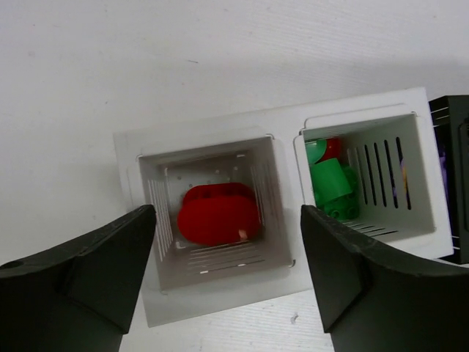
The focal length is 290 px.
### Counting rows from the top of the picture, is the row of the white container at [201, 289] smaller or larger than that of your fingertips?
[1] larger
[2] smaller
[1]

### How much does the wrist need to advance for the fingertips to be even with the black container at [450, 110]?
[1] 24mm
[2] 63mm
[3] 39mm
[2]

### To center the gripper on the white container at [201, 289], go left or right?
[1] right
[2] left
[2]

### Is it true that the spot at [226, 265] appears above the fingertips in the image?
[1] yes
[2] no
[2]

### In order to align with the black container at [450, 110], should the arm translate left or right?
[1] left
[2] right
[2]

